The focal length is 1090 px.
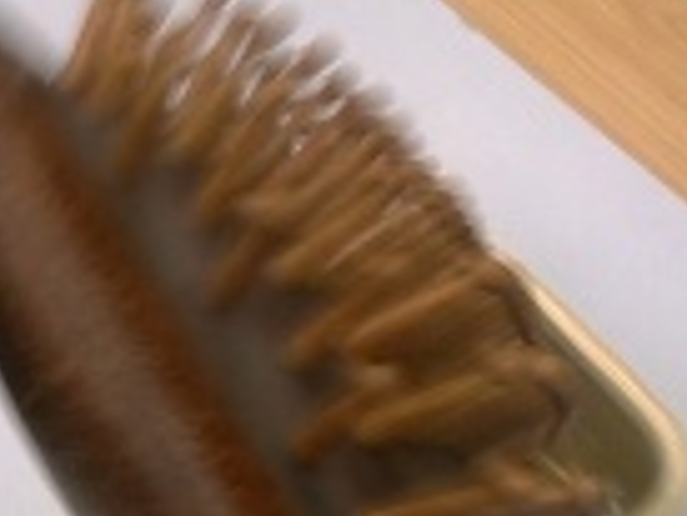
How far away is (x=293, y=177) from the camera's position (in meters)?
0.108

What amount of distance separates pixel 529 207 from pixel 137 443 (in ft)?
0.984

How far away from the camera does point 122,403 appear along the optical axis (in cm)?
9.2

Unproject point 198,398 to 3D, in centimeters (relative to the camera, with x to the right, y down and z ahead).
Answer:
(-1.3, 1.2, 9.5)

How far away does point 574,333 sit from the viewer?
217 millimetres

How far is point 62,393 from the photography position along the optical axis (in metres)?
0.093

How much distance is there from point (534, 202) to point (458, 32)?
0.298ft

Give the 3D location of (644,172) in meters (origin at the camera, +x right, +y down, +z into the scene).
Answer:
(0.105, -0.030, 0.387)

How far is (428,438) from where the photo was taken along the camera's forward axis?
0.100 metres

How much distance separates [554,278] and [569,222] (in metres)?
0.025

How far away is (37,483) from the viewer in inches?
12.65

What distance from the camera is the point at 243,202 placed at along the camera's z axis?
0.341 ft

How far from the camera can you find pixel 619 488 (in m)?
0.212

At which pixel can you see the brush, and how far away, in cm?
[97,363], 9.3 cm
